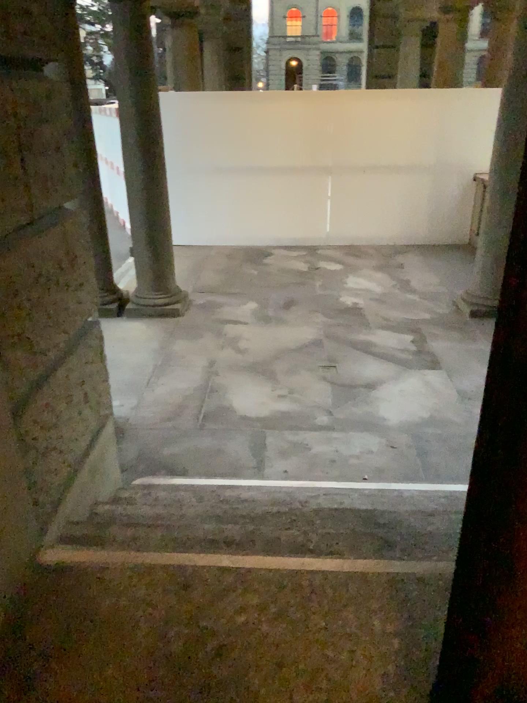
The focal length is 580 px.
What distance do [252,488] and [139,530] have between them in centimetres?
98

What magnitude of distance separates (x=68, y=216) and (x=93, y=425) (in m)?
0.92

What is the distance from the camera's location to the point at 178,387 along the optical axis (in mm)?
4672

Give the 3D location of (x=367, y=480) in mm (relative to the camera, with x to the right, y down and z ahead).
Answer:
(626, 812, 3457)

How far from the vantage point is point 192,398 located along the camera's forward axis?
452 centimetres

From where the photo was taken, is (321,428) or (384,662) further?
(321,428)

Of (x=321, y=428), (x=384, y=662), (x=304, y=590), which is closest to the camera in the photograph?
(x=384, y=662)

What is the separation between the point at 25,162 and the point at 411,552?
1.91 m

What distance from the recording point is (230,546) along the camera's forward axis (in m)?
2.12

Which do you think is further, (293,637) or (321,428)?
(321,428)

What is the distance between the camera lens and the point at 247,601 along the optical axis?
5.80ft

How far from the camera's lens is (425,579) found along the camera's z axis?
1.84 meters

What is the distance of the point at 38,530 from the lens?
2027 mm

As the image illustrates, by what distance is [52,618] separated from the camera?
171 centimetres

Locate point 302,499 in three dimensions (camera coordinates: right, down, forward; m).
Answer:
(0.20, 0.78, 2.91)

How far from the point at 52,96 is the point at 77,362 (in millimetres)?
1038

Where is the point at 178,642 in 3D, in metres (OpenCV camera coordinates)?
(-0.23, 0.84, 1.63)

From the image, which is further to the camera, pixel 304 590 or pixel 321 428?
pixel 321 428

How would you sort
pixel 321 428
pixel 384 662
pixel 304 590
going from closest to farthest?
pixel 384 662, pixel 304 590, pixel 321 428

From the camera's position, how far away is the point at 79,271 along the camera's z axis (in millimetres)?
2451

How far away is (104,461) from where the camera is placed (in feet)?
9.44

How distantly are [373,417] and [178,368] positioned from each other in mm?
1724

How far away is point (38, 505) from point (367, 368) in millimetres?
3352
